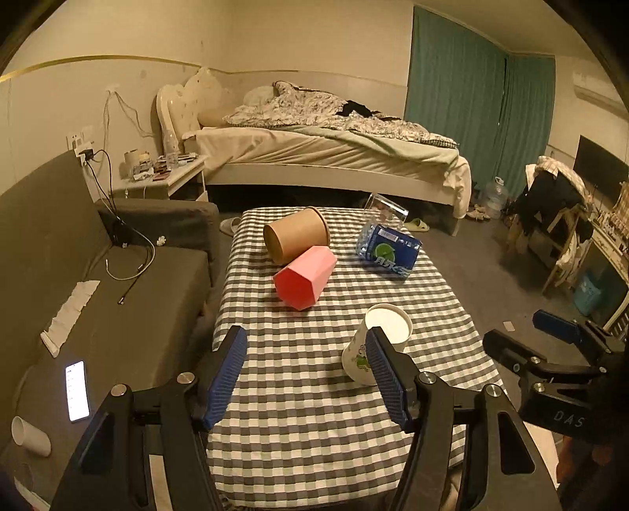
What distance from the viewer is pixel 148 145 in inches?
43.71

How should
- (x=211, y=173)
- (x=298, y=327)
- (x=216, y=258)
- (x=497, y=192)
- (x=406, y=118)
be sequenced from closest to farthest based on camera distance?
(x=298, y=327) → (x=216, y=258) → (x=211, y=173) → (x=497, y=192) → (x=406, y=118)

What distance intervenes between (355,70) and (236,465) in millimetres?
3125

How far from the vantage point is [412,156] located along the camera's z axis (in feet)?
4.128

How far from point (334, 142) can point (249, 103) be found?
2.819 feet

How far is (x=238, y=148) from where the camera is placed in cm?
130.2

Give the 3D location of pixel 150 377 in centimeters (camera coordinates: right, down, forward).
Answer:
(-34.6, 24.4, 42.2)

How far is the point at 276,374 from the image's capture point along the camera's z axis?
0.264 metres

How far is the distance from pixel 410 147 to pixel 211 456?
63.60 inches

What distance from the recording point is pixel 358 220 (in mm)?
566

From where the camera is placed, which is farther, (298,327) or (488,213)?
(488,213)

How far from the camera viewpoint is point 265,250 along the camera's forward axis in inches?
17.56

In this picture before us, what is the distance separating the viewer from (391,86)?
2106 millimetres

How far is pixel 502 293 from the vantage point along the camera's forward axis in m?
1.147

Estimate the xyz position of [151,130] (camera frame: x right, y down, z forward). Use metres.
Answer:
(-0.946, -0.855, 1.088)

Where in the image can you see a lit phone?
(77, 389)

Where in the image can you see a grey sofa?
[79, 295]

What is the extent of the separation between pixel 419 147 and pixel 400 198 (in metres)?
0.507

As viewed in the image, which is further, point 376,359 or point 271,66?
point 271,66
